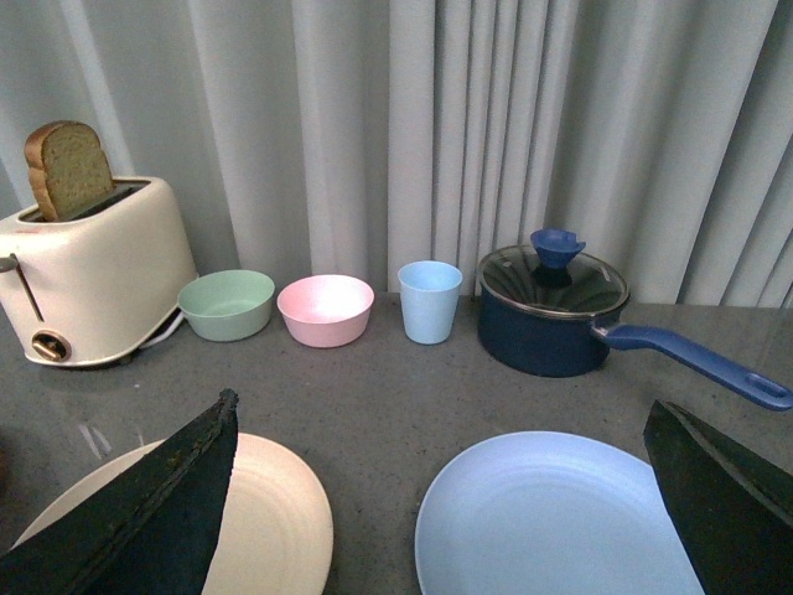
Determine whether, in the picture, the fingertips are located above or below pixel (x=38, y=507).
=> above
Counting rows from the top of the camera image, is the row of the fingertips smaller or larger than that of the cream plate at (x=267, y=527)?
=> smaller
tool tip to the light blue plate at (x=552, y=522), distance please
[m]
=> 0.335 metres
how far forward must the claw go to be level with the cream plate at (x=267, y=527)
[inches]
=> 6.2 inches
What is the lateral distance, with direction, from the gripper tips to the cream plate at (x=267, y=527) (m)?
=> 0.105 metres left
